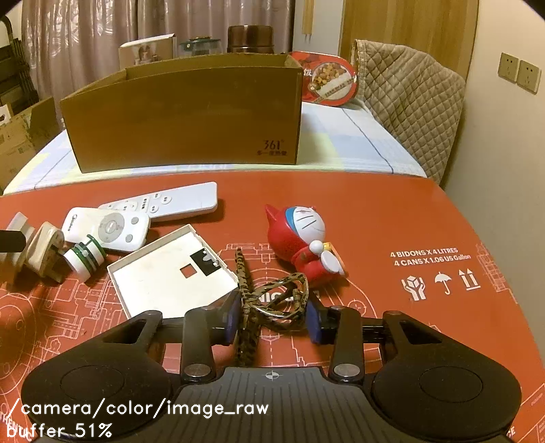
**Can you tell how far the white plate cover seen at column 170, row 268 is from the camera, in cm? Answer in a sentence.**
Along the camera's viewing axis, the white plate cover seen at column 170, row 268 is 20.2 cm out.

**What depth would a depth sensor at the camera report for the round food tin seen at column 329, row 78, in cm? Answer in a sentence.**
Measured from the camera, the round food tin seen at column 329, row 78 is 50.7 cm away.

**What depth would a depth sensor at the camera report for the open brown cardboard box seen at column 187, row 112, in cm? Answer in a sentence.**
The distance between the camera and the open brown cardboard box seen at column 187, row 112 comes out to 26.7 cm.

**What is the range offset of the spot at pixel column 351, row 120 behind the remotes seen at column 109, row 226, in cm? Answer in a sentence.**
Seen from the camera, the spot at pixel column 351, row 120 lies further off than the remotes seen at column 109, row 226 by about 27.8 cm.

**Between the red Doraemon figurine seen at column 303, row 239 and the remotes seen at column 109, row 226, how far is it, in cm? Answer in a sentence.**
A straight line from the remotes seen at column 109, row 226 to the red Doraemon figurine seen at column 303, row 239 would be 18.1 cm long.

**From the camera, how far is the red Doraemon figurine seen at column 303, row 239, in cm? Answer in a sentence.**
Relative to the camera, the red Doraemon figurine seen at column 303, row 239 sits at a depth of 18.0 cm.

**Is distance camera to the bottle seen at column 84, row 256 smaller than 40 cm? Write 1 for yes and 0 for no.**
1

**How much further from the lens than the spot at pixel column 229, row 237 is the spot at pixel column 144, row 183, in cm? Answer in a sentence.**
With the spot at pixel column 229, row 237 set to zero depth, the spot at pixel column 144, row 183 sits at 6.3 cm.

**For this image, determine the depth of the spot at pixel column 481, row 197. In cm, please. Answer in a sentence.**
Relative to the camera, the spot at pixel column 481, row 197 sits at a depth of 62.9 cm.

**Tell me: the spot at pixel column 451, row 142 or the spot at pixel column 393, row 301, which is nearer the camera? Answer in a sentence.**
Looking at the spot at pixel column 451, row 142 and the spot at pixel column 393, row 301, the camera sits closer to the spot at pixel column 393, row 301.

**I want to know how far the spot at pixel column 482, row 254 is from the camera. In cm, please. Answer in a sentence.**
The camera sees the spot at pixel column 482, row 254 at a depth of 22.2 cm.

